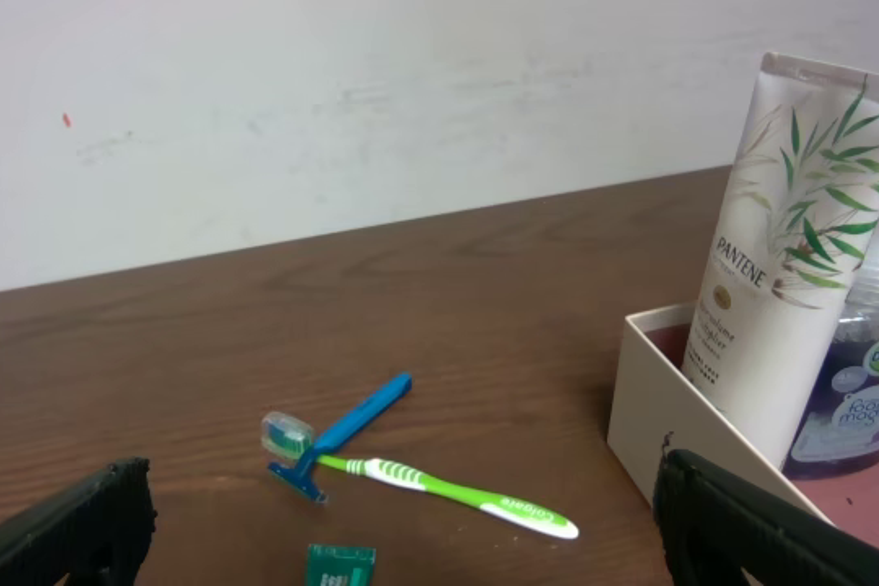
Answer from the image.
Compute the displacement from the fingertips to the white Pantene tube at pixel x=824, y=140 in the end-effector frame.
Right 0.143 m, up 0.042 m, forward 0.107 m
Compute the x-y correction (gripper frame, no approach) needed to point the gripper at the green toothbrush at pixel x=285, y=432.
Left 0.065 m, down 0.143 m
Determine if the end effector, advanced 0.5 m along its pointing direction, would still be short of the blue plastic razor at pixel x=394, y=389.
Nope
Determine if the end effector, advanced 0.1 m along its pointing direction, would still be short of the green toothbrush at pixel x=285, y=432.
Yep
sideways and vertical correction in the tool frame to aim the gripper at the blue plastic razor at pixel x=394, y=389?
Right 0.001 m, down 0.146 m
